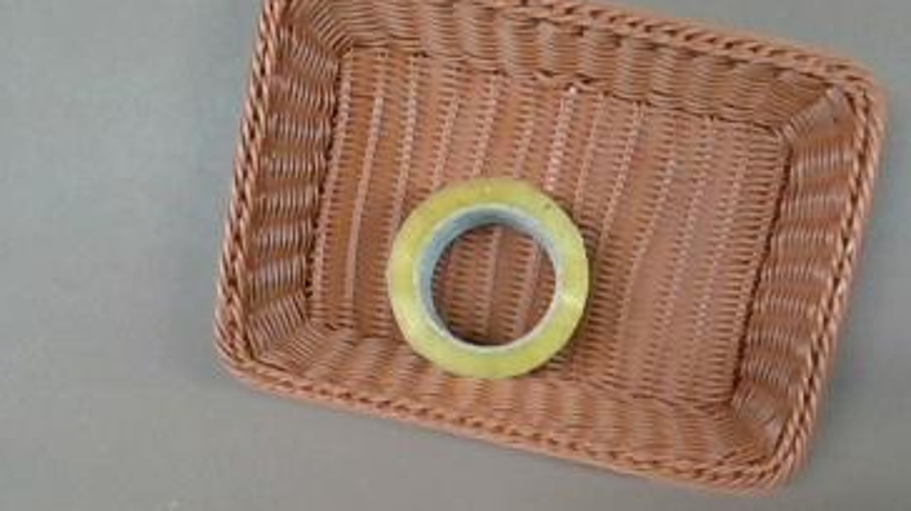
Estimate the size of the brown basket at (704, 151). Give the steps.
True size ~ 34.6 cm
Edge pixels: (238, 154), (847, 287)
Size in pixels = sqrt((847 - 238)**2 + (287 - 154)**2) = 623 px
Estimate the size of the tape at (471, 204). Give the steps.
True size ~ 11.4 cm
Edge pixels: (389, 278), (589, 278)
Size in pixels = 589 - 389 = 200 px
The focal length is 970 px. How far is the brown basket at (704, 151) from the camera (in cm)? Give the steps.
Depth = focal length * true size / size in pixels = 970 * 34.6 / 623 = 53.9 cm
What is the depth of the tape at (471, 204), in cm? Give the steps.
Depth = focal length * true size / size in pixels = 970 * 11.4 / 200 = 55.3 cm
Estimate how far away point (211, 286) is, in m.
0.611
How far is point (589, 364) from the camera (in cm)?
60.8
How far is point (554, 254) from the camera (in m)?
0.560
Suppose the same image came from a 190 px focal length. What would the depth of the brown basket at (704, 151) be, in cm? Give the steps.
Depth = focal length * true size / size in pixels = 190 * 34.6 / 623 = 10.6 cm
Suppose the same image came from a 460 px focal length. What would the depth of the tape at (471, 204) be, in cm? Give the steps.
Depth = focal length * true size / size in pixels = 460 * 11.4 / 200 = 26.2 cm
